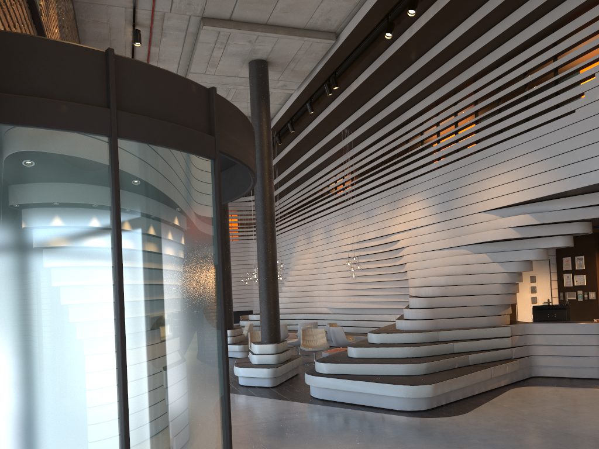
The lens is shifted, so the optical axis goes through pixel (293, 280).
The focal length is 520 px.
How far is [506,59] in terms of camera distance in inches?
327

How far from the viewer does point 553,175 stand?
7.46m

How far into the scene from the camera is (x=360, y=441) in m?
5.56

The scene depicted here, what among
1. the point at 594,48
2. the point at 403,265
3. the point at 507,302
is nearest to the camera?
the point at 594,48

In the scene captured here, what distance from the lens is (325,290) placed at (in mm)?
16091

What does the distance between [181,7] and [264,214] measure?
3.59 m

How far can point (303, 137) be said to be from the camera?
13856mm

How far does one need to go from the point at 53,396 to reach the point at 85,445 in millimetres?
249

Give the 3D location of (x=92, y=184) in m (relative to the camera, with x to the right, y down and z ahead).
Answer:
(-0.88, -0.42, 2.24)

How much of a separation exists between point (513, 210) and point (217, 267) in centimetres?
705

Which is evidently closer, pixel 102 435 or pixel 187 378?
pixel 102 435

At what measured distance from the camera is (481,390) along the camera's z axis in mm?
7684

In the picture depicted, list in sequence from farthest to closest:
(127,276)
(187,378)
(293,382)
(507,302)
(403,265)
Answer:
(403,265), (293,382), (507,302), (187,378), (127,276)

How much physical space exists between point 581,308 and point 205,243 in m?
10.1

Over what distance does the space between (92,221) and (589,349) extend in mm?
8458

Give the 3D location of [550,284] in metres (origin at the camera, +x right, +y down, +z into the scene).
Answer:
(5.50, 0.09, 11.04)

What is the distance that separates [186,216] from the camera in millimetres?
2581

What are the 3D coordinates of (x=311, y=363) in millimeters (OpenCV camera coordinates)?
(401, 1869, 11514)

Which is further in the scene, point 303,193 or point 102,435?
point 303,193

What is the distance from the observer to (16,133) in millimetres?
2098

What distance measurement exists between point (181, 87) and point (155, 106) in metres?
0.21

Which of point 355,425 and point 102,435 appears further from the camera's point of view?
point 355,425

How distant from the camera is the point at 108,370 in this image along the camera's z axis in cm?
225
